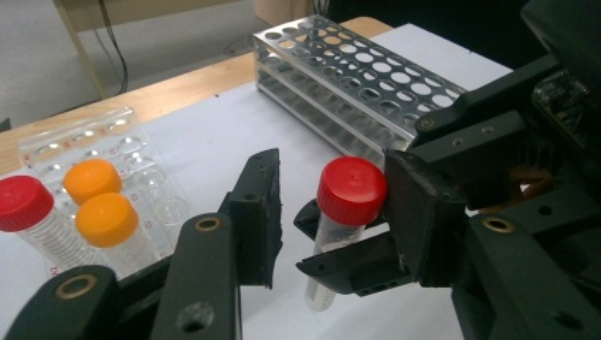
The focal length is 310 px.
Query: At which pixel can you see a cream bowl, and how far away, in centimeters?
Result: I can't find the cream bowl in this picture.
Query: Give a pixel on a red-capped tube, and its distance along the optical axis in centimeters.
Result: <340, 218>, 9.7 cm
